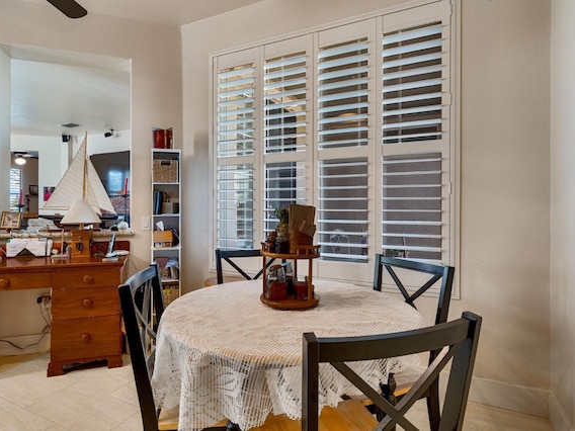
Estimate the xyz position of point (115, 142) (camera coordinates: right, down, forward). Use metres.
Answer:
(-3.72, -1.59, 7.39)

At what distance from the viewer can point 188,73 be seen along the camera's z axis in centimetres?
329

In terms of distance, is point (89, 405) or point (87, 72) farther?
point (87, 72)

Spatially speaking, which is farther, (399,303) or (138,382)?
(399,303)

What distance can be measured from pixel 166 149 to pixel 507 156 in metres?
2.60

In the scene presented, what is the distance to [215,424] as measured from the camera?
1103mm

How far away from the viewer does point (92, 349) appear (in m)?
2.57

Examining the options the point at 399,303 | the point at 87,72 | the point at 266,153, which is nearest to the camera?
the point at 399,303

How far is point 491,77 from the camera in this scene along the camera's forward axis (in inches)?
87.6

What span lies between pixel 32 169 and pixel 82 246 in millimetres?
7219

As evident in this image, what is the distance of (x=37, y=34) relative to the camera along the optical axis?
2.87m

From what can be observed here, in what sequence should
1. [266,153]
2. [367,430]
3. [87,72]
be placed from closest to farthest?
1. [367,430]
2. [266,153]
3. [87,72]

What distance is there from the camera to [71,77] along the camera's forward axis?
4.35 metres

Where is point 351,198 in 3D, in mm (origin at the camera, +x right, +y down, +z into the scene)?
(471, -123, 2590)

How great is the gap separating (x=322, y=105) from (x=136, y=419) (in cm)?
247

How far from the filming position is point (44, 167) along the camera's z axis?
7710 millimetres

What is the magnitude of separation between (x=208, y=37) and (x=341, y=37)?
131 centimetres

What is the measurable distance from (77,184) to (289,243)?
88.7 inches

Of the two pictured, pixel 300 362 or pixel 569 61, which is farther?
pixel 569 61

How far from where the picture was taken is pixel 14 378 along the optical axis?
2.44 metres

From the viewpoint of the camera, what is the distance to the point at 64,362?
2.49 metres

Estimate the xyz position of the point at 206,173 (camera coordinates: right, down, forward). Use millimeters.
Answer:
(-765, -393, 3233)

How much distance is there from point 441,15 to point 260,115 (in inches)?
57.8
